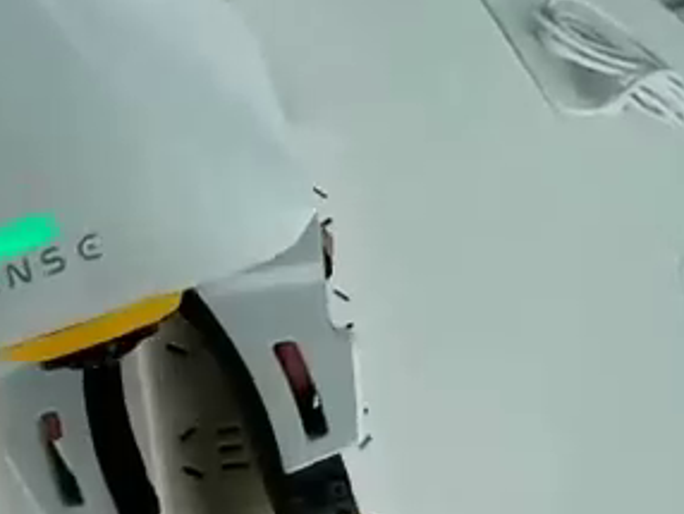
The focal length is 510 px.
Depth-wise, of the tabletop at (524, 357) and the strip at (211, 464), the nearer is the strip.
Between the tabletop at (524, 357) and the strip at (211, 464), the distance is 19 cm.
The Euclidean distance from the spot at (457, 276) to the spot at (496, 5) measures 27 cm.
